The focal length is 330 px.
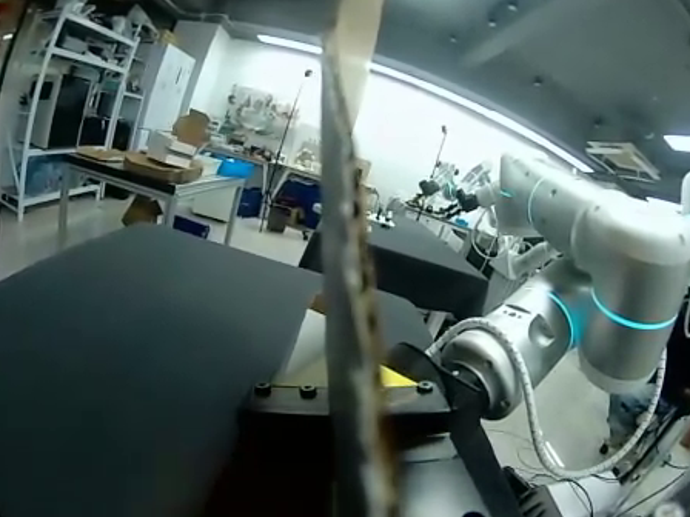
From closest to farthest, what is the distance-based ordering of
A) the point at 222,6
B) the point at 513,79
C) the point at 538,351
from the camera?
1. the point at 538,351
2. the point at 222,6
3. the point at 513,79

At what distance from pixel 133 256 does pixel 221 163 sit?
4.577 ft

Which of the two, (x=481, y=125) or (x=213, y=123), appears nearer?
(x=213, y=123)

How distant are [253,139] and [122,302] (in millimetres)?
4592

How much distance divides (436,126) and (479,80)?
1.029 metres

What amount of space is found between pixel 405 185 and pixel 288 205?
6.137ft

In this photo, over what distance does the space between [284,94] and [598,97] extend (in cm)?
468.5

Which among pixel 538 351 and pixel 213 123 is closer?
pixel 538 351

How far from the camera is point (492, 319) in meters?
0.293

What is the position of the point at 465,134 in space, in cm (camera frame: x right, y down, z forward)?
(194.6, -196.8, 467.1)

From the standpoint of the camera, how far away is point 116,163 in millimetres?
1187

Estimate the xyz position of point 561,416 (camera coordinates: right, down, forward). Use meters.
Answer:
(1.466, 1.097, 1.652)

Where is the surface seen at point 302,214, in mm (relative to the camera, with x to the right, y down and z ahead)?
(-533, -551, 4042)

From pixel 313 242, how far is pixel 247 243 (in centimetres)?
206.7

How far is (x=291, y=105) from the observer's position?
4417 mm

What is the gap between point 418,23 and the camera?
3.429m

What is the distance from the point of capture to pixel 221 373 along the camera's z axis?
337 millimetres

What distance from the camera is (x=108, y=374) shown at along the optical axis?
255 millimetres

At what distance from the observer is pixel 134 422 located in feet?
0.727

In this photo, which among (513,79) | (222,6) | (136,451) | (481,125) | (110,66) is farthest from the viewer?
(481,125)

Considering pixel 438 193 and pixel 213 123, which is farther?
pixel 213 123

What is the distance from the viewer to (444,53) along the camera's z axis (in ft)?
12.495

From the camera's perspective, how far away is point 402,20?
11.388ft
